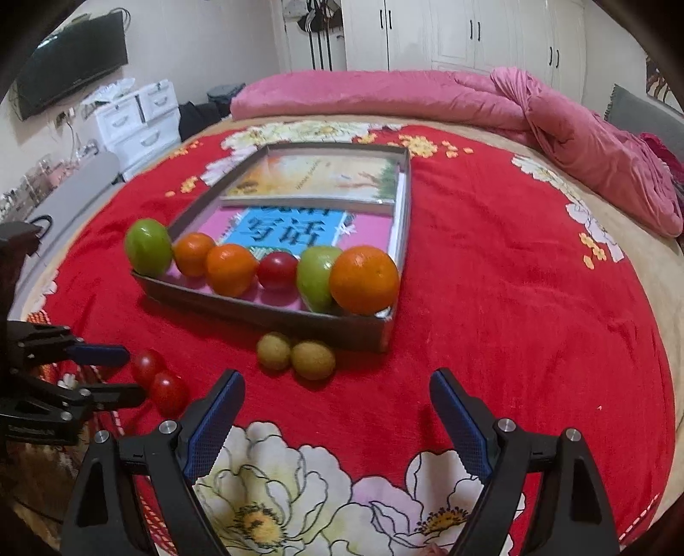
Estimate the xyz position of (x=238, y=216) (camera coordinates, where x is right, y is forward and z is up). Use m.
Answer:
(-0.112, 0.266, 0.091)

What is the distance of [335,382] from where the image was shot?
0.497ft

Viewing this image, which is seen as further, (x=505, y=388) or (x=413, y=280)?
(x=413, y=280)

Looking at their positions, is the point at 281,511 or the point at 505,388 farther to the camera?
the point at 505,388

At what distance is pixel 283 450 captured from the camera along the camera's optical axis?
0.127m

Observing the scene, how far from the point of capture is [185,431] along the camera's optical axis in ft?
0.216

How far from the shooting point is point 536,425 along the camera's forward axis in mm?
113

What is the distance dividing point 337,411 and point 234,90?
94.60 inches

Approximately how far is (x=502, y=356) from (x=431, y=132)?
1.420ft

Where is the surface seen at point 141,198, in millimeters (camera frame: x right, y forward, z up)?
(-343, 332, 174)

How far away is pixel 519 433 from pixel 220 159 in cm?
51.1

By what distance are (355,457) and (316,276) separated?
0.105m

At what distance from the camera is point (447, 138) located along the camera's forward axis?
37.7 cm

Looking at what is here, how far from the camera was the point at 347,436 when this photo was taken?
129 mm

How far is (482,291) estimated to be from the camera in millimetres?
181

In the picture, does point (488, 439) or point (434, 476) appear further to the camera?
point (434, 476)

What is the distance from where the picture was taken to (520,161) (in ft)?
1.090

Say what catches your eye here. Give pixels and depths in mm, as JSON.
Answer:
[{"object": "big green mango", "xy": [148, 246], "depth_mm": 163}, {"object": "grey tray", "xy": [265, 314], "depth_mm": 154}, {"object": "pink quilt", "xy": [470, 99], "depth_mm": 478}]
